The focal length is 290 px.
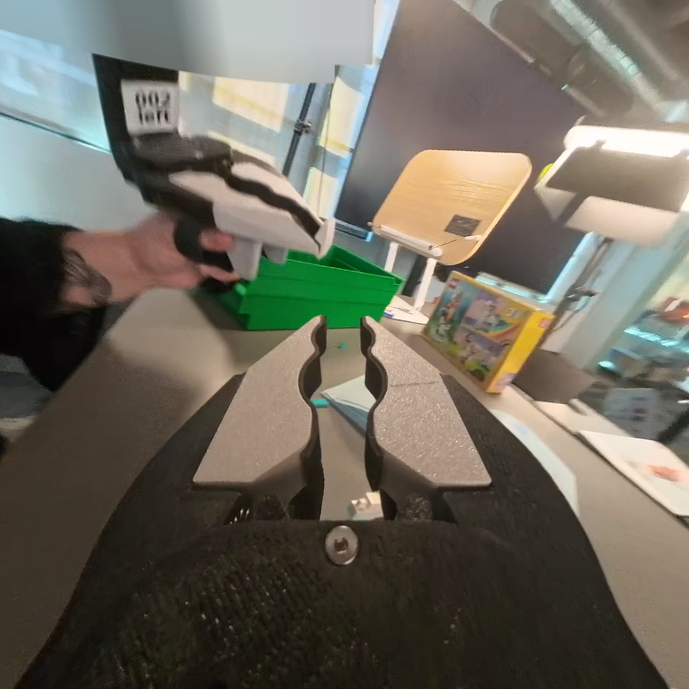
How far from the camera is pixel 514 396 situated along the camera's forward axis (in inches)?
18.69

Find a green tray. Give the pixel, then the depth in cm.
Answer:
(317, 294), 40.8 cm

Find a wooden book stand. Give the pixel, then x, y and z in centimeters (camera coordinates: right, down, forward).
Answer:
(455, 201), at (23.9, -30.9, 62.5)

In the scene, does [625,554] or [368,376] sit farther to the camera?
[625,554]

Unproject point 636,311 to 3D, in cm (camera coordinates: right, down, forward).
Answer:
(419.2, -47.7, 415.6)

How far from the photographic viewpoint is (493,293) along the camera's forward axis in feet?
1.52

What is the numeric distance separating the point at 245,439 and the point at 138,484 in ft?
0.08

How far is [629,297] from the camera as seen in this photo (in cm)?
411.4

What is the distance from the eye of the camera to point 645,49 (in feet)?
7.24

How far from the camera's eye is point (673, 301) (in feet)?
14.37

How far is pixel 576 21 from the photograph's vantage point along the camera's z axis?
213.2 cm

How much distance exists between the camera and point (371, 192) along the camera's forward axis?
1.51 meters

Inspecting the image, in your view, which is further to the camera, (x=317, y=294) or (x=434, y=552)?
(x=317, y=294)

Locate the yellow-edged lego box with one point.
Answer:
(488,335)

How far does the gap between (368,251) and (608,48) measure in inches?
94.00

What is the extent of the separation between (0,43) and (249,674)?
343.9 cm

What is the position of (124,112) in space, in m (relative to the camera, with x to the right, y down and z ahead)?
(-0.143, -0.151, 0.188)

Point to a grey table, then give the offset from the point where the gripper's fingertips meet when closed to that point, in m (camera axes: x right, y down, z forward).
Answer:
(168,335), offset (-0.188, 0.004, 0.155)

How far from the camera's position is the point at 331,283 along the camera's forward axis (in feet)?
1.35

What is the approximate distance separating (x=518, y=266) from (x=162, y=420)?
7.304 feet

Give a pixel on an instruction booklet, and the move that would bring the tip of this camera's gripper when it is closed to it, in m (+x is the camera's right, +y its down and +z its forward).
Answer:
[346,402], offset (0.003, 0.072, 0.138)

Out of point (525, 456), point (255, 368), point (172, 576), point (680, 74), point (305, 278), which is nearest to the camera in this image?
point (172, 576)
